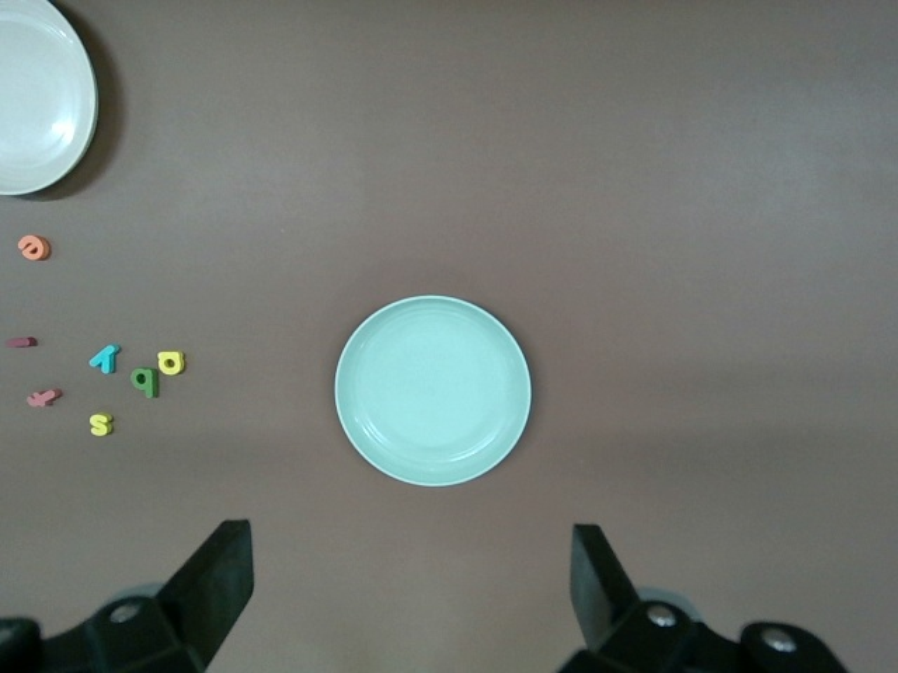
breadth of the green plate: 20.0 cm
